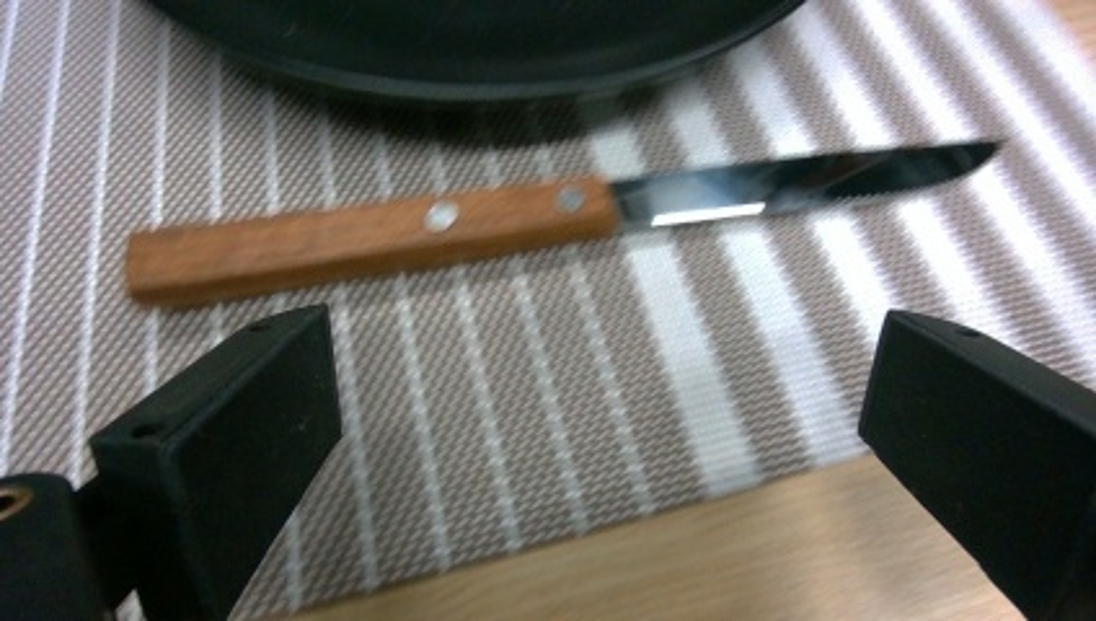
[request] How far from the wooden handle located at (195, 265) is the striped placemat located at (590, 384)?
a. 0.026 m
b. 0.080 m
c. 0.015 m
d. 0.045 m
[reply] b
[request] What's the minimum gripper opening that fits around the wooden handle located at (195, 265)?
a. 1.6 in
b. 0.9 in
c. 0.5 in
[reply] c
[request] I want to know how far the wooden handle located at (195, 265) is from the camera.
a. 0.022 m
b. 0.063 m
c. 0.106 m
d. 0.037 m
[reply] c
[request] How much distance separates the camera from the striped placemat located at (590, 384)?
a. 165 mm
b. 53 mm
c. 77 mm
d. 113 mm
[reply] d
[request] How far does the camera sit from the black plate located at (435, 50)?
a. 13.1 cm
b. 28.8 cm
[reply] a
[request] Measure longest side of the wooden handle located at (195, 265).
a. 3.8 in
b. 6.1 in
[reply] a
